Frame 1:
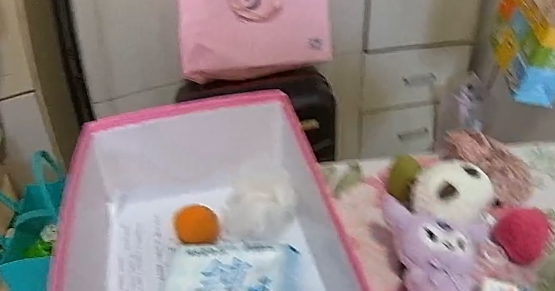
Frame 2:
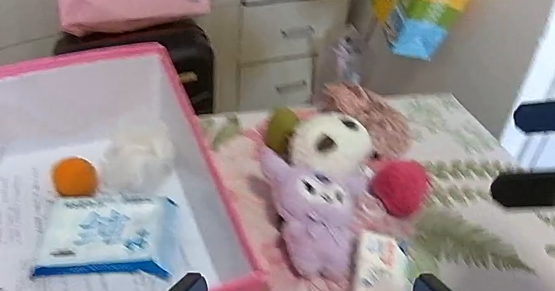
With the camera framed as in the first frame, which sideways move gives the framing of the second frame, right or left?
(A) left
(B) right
(B)
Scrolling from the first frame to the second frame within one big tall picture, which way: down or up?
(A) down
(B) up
(A)
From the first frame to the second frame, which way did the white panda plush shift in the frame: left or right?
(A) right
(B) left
(B)
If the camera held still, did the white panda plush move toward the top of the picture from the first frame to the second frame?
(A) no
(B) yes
(B)
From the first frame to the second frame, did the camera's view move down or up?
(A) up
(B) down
(B)
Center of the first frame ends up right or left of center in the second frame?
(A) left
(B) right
(A)
